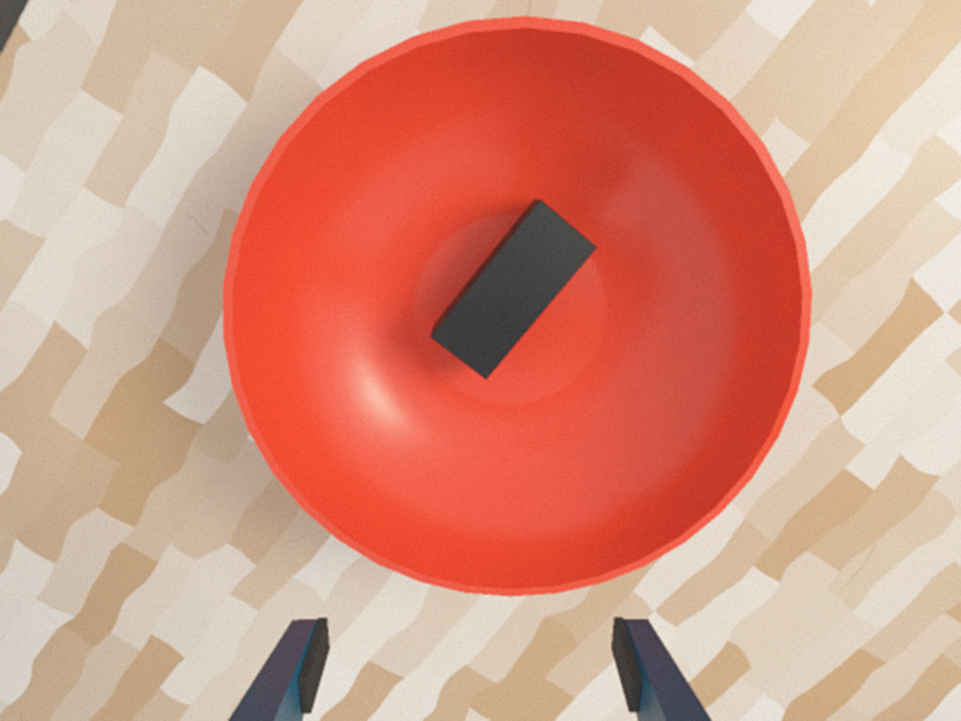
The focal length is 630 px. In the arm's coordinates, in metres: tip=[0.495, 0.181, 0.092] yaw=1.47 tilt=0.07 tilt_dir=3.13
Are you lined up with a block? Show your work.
Block: pixel (511, 289)
Going straight down, the gripper lands at: (473, 439)
Gap right in the picture: about 0.013 m
Gap up in the picture: about 0.064 m
Picture right, in the arm's axes = (cos(yaw), sin(yaw)) = (cos(1.47), sin(1.47)) = (0.101, 0.995)
Picture up, in the arm's axes = (-sin(yaw), cos(yaw)) = (-0.995, 0.101)
Move = gap right * picture right + gap up * picture up = 0.013 * (0.101, 0.995) + 0.064 * (-0.995, 0.101) = (-0.062, 0.019) m
Goal = tip + move = (0.495, 0.181) + (-0.062, 0.019) = (0.433, 0.200) m
Length of the move = sqrt((-0.062)^2 + 0.019^2) = 0.065 m
Lined up (within 0.02 m)? 0.065 >= 0.02, so no
